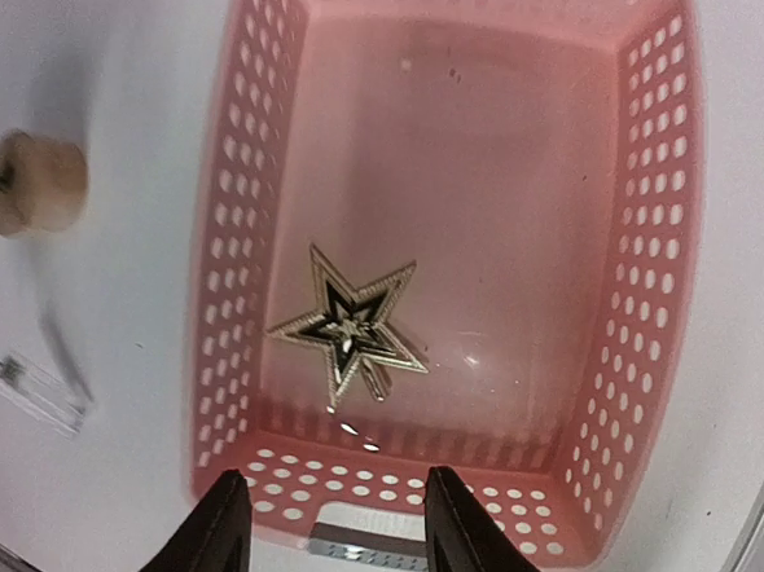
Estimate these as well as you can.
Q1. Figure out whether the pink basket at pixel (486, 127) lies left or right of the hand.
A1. right

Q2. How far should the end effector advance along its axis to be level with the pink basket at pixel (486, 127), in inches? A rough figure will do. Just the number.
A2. 7

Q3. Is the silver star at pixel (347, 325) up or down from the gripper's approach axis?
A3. down

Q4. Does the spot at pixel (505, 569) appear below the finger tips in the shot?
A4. yes

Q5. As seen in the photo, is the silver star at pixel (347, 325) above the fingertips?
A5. yes

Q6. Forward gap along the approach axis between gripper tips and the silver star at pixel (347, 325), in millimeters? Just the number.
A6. 148

